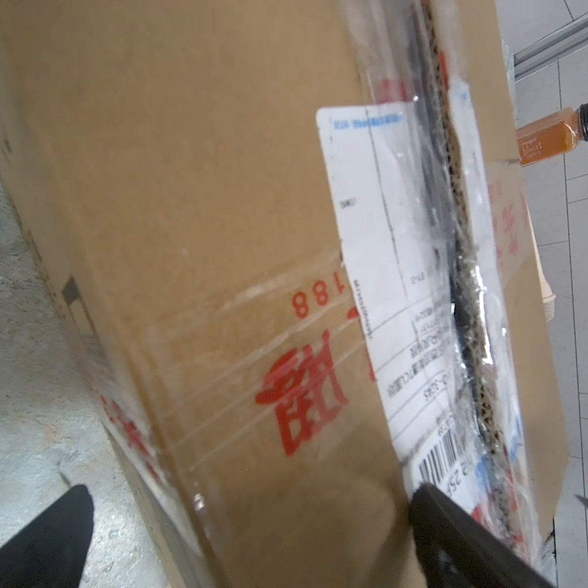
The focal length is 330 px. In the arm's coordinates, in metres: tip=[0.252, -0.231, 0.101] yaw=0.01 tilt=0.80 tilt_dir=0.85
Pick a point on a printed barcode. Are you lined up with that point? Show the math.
Printed barcode: pixel (440, 458)
Spot straight below the gripper: (246, 504)
Gap right in the picture ≈ 0.052 m
Gap up in the picture ≈ 0.009 m
Picture right, in the arm's axes = (cos(yaw), sin(yaw)) = (cos(0.01), sin(0.01)) = (1.000, 0.010)
Picture up, in the arm's axes = (-sin(yaw), cos(yaw)) = (-0.010, 1.000)
Move = gap right × picture right + gap up × picture up = 0.052 × (1.000, 0.010) + 0.009 × (-0.010, 1.000) = (0.052, 0.010) m
Goal = tip + move = (0.252, -0.231) + (0.052, 0.010) = (0.304, -0.221) m
Length of the move = √(0.052² + 0.010²) = 0.053 m
Lined up (within 0.02 m)? 0.053 ≥ 0.02, so no
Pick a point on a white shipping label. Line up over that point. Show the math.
White shipping label: pixel (398, 276)
Spot straight below the gripper: (246, 504)
Gap right in the picture ≈ 0.031 m
Gap up in the picture ≈ 0.060 m
Picture right, in the arm's axes = (cos(yaw), sin(yaw)) = (cos(0.01), sin(0.01)) = (1.000, 0.010)
Picture up, in the arm's axes = (-sin(yaw), cos(yaw)) = (-0.010, 1.000)
Move = gap right × picture right + gap up × picture up = 0.031 × (1.000, 0.010) + 0.060 × (-0.010, 1.000) = (0.030, 0.060) m
Goal = tip + move = (0.252, -0.231) + (0.030, 0.060) = (0.282, -0.171) m
Length of the move = √(0.030² + 0.060²) = 0.067 m
Lined up before moving (within 0.02 m)? 0.067 ≥ 0.02, so no
